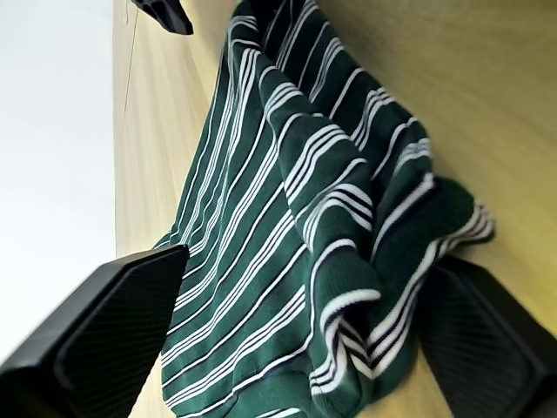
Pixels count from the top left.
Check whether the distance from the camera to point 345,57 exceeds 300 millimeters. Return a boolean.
false

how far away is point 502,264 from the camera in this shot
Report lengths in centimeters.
7.1 centimeters

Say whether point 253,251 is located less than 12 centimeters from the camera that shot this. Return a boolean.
false

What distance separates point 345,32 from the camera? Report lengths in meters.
0.120 meters

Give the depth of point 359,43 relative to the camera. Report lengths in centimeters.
11.4 centimeters

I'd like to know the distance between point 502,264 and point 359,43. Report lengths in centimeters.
10.2 centimeters

